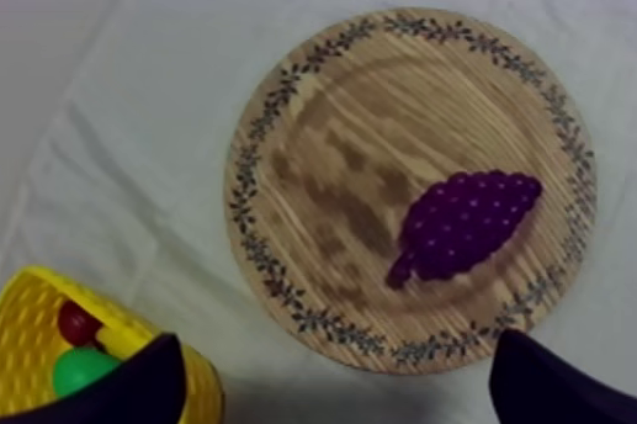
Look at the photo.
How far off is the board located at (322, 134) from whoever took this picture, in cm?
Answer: 43
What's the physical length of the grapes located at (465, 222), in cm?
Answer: 14
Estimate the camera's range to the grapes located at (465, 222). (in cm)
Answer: 35
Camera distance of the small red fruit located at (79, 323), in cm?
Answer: 42
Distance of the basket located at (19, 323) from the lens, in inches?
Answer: 15
